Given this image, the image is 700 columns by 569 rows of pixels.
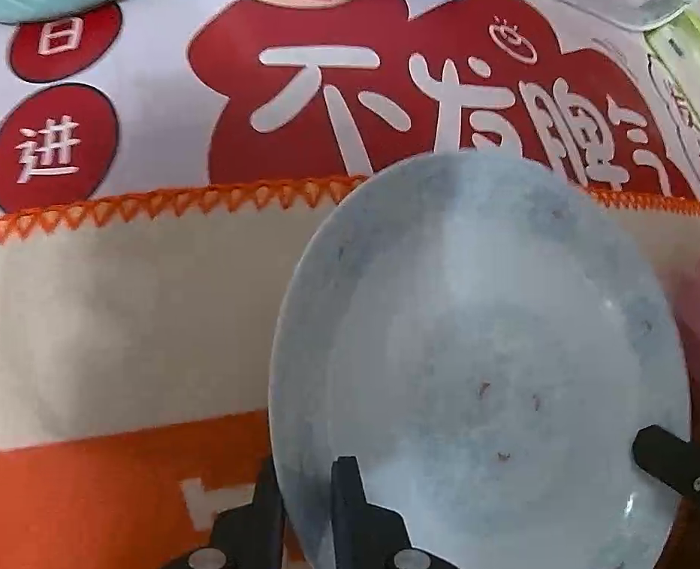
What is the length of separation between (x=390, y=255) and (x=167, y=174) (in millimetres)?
83

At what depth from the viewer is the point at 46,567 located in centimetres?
10.1

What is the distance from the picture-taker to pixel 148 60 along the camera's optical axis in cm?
16.4

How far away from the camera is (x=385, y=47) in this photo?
203 millimetres

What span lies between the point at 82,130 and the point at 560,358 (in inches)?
7.97

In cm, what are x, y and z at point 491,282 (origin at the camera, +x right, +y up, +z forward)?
(5.1, 0.2, 16.2)

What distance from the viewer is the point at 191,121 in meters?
0.161

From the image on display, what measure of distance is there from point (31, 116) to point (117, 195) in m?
0.059

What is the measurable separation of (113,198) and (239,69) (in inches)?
3.01

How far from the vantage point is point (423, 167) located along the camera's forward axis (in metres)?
0.147

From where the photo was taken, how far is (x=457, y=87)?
0.684ft

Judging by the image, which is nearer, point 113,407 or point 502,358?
point 113,407

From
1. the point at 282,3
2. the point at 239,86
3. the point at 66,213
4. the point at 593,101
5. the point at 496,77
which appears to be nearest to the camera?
the point at 66,213

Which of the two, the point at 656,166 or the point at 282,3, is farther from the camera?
the point at 656,166

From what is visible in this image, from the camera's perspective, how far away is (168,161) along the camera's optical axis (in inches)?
6.04

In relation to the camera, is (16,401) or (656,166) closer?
(16,401)

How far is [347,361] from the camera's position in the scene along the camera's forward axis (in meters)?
0.137

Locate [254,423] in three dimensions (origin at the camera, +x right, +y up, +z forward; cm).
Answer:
(-2.9, -4.3, 13.6)

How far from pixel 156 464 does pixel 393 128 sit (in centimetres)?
15.6

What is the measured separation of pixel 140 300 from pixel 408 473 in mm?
101

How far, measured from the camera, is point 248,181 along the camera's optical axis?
16.0cm

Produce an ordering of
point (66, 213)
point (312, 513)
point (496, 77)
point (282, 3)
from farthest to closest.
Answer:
point (496, 77)
point (282, 3)
point (66, 213)
point (312, 513)

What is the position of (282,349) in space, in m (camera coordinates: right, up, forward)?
(-0.017, -0.016, 0.115)
